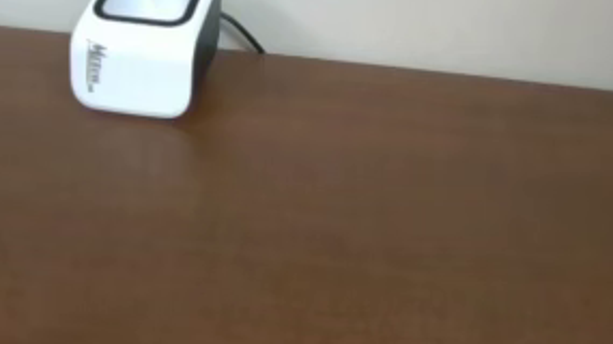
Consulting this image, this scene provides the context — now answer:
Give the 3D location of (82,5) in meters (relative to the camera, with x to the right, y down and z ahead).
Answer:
(-0.205, -0.153, 0.636)

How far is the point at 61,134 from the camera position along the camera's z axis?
487 millimetres

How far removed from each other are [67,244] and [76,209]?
3.3 centimetres

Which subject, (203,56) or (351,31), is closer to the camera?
(203,56)

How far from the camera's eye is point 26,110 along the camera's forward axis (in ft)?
1.68

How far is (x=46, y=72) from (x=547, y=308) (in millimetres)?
424

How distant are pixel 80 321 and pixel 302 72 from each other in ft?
1.07

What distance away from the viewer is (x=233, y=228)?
40.7cm

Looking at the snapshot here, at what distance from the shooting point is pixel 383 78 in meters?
0.60

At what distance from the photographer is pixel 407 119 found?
539 millimetres

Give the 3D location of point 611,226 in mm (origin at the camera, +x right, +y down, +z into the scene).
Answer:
(191, 34, 434)

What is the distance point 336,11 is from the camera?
61.4 cm

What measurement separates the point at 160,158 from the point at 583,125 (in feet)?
1.08

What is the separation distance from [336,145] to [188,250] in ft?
0.51

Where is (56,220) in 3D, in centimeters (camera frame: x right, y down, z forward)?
(-14.2, 2.7, 40.3)

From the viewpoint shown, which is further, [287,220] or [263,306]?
[287,220]

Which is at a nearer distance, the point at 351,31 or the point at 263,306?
the point at 263,306

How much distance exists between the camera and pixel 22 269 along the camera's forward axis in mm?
366

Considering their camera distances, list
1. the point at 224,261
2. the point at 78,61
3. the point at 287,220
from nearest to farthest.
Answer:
the point at 224,261
the point at 287,220
the point at 78,61

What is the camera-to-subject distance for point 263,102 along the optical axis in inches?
21.64

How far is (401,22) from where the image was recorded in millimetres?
613

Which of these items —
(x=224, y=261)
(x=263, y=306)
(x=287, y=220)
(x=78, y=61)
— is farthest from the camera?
(x=78, y=61)

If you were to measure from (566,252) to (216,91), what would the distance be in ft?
0.96
